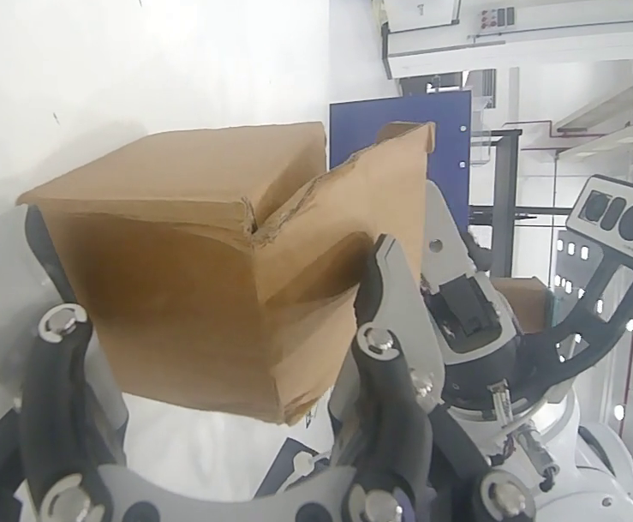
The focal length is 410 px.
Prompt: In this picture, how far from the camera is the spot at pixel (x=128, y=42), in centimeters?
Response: about 16.4 centimeters

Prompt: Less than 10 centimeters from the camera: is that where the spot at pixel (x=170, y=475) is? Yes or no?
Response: no

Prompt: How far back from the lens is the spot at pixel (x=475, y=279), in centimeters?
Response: about 21.3 centimeters

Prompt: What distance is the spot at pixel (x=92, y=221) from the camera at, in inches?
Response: about 3.9 inches

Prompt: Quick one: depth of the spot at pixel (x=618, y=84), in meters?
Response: about 6.229 meters

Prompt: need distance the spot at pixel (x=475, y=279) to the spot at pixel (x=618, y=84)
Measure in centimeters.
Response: about 770.6 centimeters

